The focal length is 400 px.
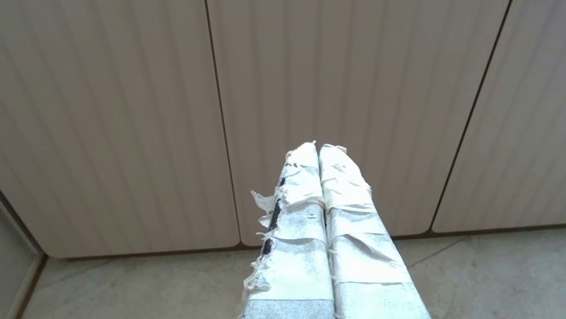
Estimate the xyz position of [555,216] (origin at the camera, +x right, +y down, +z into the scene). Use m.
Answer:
(0.627, 0.131, 0.903)

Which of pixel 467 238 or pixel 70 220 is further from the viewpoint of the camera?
pixel 467 238

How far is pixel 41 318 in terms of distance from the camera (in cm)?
81.8

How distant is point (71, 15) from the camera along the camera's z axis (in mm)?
542

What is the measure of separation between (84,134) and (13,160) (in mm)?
149

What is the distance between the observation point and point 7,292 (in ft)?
2.615

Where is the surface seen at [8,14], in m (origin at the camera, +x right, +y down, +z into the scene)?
(-0.363, -0.191, 0.537)

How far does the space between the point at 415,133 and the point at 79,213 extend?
26.13 inches

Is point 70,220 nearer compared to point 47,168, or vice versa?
point 47,168

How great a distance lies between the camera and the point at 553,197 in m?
0.861

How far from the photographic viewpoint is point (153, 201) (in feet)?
2.567

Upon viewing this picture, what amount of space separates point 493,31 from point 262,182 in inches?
17.91

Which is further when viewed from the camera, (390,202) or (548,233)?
(548,233)

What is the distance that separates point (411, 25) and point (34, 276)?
91.9 centimetres

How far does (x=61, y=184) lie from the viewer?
73.8 centimetres

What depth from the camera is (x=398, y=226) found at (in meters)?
0.884

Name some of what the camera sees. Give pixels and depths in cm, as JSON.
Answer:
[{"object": "cabinet doors", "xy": [333, 79], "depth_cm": 63.5}]

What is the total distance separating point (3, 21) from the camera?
54.3 cm
